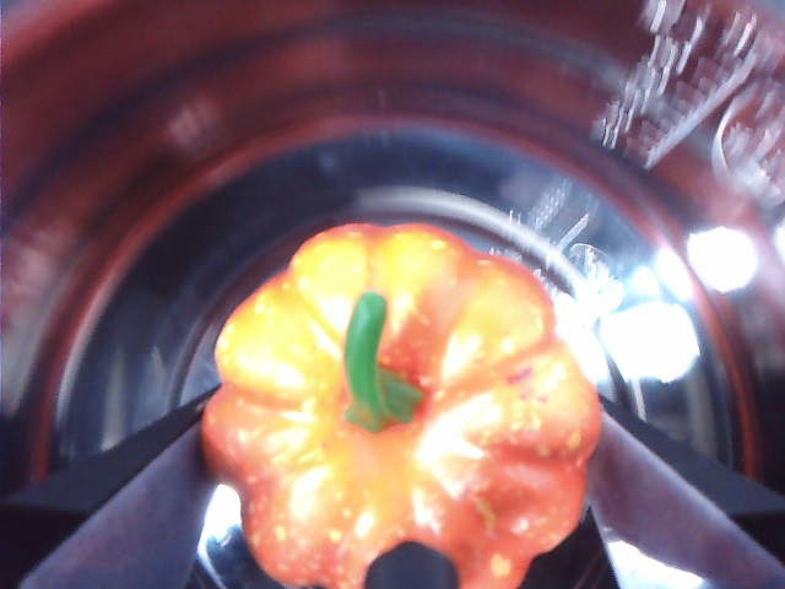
**L/R offset to the green stem at pixel [369, 369] from the tips? Roughly is fine.**
5 millimeters left

**Distance between end-effector fingertips and the pumpkin at pixel [399, 460]? Roughly is fine.**
39 millimeters

**Do the fingers need to come up or go down in the wrist cam's view to aim at the green stem at pixel [369, 369]?**
up

